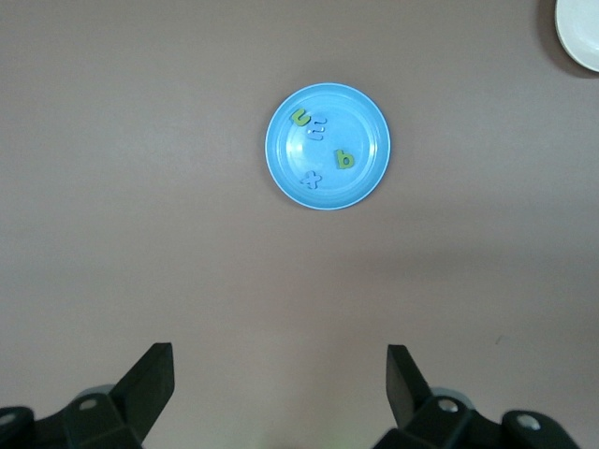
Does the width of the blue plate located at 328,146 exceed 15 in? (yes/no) No
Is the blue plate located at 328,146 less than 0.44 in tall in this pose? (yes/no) No
